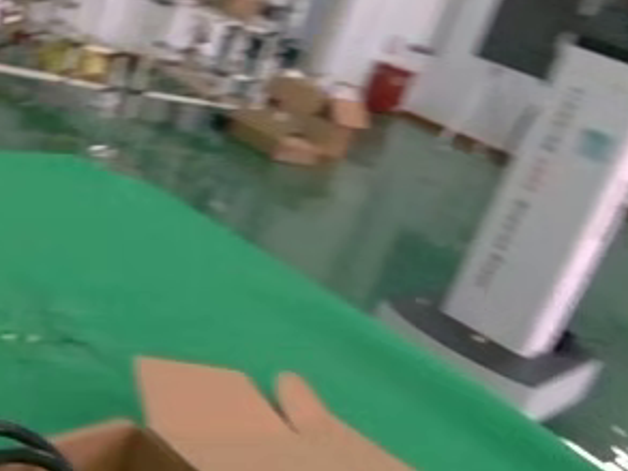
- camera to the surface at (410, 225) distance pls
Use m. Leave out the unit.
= 4.644
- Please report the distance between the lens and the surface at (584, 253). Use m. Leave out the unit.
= 2.413
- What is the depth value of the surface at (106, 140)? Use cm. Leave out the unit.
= 433.7
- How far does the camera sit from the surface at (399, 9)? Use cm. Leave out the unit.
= 713.4
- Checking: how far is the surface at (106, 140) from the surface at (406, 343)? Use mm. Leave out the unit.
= 3791
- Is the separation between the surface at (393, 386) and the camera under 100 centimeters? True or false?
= True
